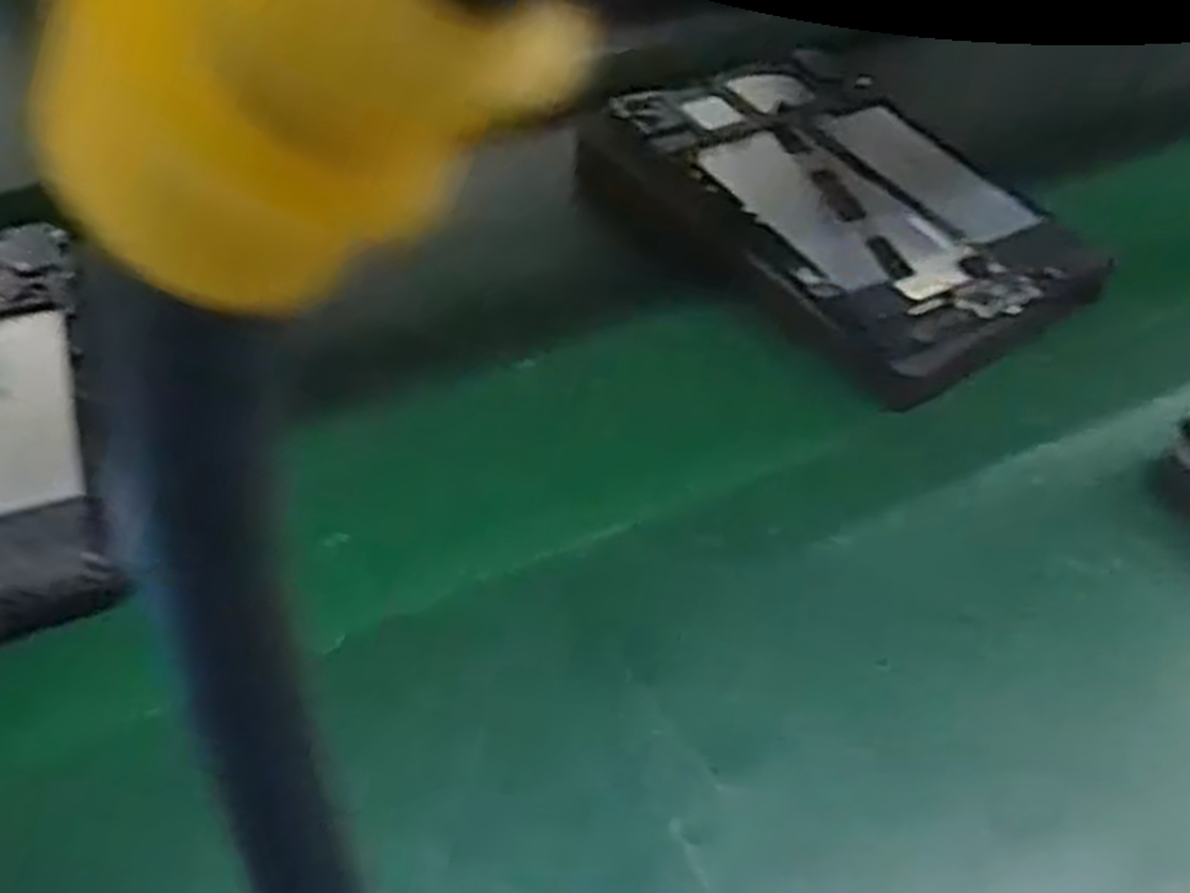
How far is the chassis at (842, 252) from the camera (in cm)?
59.6
